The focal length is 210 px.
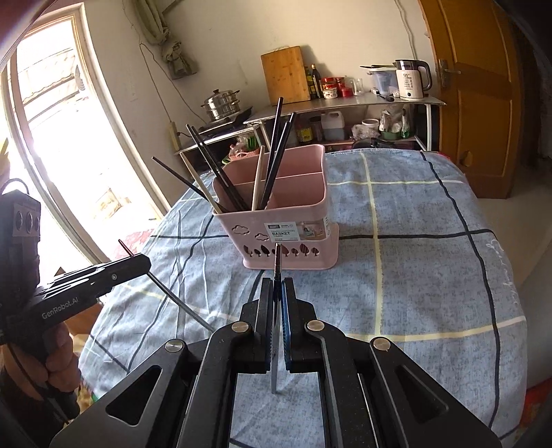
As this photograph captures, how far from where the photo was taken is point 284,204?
0.918ft

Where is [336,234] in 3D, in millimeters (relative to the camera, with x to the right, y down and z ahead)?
(95, 5, 319)

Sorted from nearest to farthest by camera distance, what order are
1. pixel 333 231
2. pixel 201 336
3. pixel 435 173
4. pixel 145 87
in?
pixel 201 336 < pixel 333 231 < pixel 435 173 < pixel 145 87

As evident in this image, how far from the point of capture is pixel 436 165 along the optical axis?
37.0 centimetres

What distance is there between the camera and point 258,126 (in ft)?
3.870

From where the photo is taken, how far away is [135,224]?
2.411 m

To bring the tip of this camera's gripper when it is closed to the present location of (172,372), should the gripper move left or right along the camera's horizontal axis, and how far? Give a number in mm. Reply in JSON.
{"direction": "left", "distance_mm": 33}

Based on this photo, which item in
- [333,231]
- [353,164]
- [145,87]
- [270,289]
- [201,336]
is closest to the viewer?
[270,289]

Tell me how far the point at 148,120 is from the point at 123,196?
2.760 m

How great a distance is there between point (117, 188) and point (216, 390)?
13.838 feet

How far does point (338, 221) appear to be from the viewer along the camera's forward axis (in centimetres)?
34.7

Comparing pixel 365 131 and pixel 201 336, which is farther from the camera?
pixel 365 131

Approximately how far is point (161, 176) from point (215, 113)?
598mm

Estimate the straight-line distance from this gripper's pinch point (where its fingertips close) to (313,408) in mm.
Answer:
151

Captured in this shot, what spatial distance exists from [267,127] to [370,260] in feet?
3.984

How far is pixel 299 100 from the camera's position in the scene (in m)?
1.316

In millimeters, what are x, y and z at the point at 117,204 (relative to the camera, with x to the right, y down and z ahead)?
(-3101, -539, 3314)

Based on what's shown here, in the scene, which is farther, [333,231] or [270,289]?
[333,231]

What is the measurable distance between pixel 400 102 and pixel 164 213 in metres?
1.758

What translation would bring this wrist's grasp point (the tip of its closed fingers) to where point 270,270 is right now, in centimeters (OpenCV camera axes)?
(-0.7, 2.2, 18.7)

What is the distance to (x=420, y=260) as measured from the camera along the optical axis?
0.777 ft

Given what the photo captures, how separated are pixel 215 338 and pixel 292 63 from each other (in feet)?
5.381

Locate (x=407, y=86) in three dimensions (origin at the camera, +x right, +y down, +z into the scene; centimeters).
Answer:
(69.3, -76.1, 75.1)

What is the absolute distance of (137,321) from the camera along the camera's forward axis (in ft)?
1.007

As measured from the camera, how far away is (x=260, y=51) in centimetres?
117.0

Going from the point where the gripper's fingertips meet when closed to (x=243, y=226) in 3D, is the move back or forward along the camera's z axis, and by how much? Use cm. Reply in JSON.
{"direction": "forward", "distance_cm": 14.3}
